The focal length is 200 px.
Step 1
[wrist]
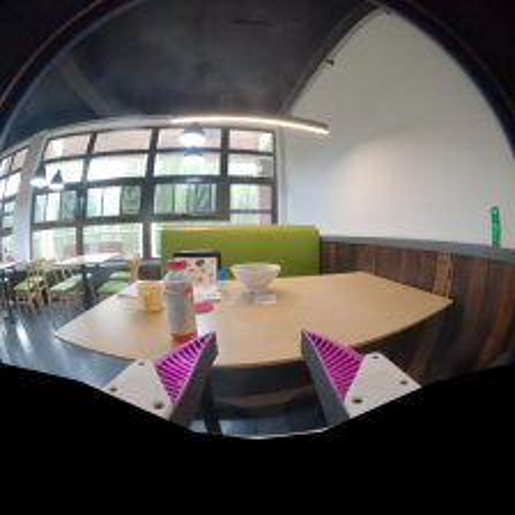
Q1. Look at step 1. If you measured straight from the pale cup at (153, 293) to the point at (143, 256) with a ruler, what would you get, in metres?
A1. ~2.597 meters

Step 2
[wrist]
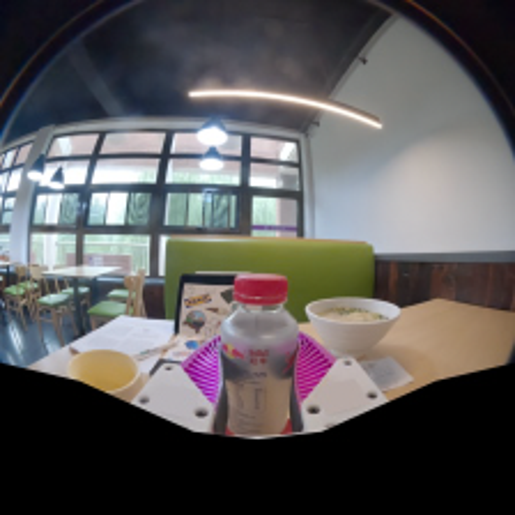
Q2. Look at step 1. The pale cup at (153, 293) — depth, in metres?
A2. ~0.561 meters

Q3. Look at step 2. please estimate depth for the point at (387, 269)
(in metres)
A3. ~1.078 meters

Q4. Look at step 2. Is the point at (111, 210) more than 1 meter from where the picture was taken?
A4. Yes

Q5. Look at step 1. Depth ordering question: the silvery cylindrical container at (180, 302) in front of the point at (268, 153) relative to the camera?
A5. Yes

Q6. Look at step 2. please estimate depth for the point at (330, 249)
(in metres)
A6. ~1.167 meters

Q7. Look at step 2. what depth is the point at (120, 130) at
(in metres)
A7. ~2.089 meters

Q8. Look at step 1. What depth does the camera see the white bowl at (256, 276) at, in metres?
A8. ~0.747 meters

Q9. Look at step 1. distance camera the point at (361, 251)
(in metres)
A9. ~1.169 meters

